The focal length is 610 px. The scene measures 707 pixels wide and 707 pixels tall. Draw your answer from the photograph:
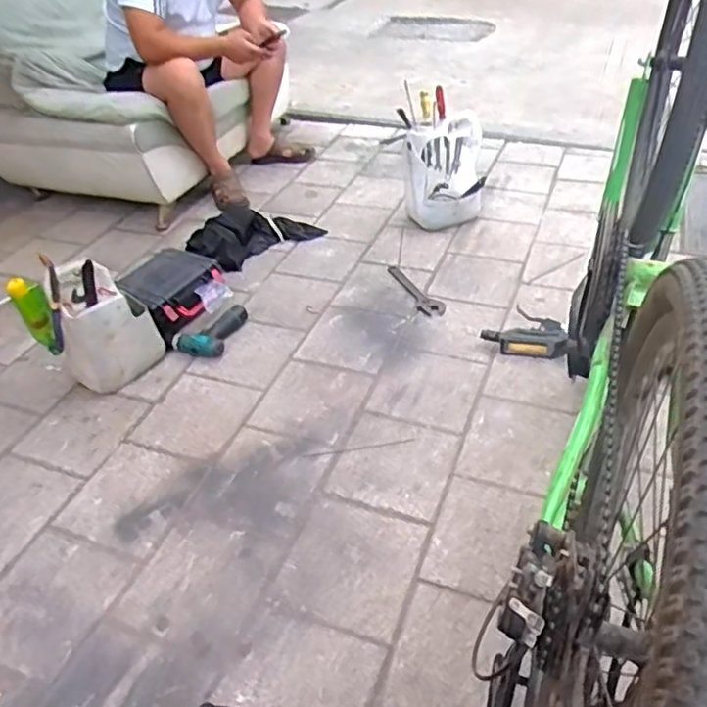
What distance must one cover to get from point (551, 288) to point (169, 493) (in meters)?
1.144

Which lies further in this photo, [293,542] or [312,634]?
[293,542]

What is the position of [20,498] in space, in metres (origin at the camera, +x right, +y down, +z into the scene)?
(-0.693, 0.302, 1.272)

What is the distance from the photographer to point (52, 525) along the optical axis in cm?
122.4

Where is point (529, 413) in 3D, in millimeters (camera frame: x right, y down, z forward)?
(389, 133, 1356)

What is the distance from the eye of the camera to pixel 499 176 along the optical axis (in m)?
2.303

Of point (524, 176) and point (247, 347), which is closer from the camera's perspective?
point (247, 347)

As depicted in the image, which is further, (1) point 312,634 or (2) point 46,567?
(2) point 46,567

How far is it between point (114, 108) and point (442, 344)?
1267 millimetres

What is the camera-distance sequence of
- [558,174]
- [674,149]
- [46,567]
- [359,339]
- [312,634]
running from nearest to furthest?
[674,149] < [312,634] < [46,567] < [359,339] < [558,174]

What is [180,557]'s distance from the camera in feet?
3.798

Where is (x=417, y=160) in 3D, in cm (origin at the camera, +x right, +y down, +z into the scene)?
(20.0, -60.3, 191.0)

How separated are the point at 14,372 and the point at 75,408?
0.816 feet

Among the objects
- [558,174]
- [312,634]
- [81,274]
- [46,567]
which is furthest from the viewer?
[558,174]

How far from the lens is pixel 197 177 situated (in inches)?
91.71

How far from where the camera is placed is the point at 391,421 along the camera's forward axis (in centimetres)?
138.4

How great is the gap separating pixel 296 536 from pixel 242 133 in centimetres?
190.9

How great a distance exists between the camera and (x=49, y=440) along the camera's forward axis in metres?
1.401

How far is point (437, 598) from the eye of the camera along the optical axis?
105.7 centimetres

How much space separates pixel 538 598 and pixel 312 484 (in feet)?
2.715

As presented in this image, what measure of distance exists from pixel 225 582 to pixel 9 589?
388 millimetres

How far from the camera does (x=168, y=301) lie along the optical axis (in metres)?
1.626

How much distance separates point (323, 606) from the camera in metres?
1.064
